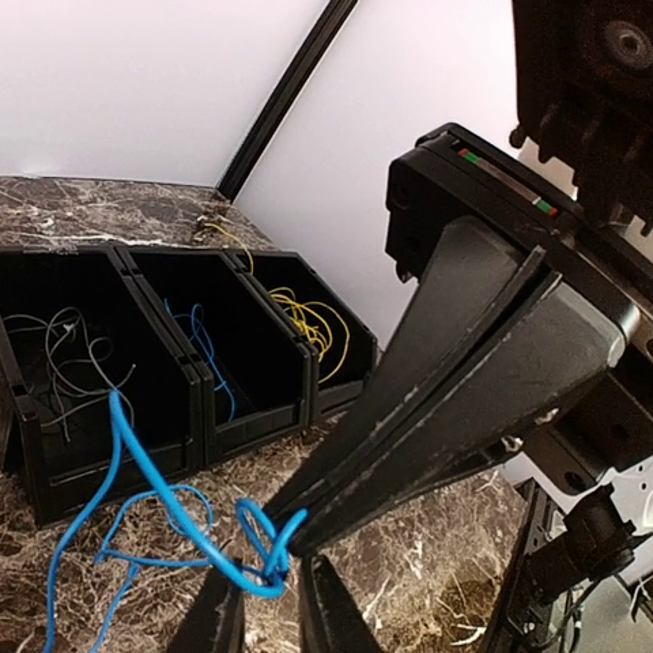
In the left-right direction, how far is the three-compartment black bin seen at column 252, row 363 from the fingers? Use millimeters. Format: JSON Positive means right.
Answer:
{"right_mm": -12}
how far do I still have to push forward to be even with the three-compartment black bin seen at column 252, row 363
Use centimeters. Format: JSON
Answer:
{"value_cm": 30.4}
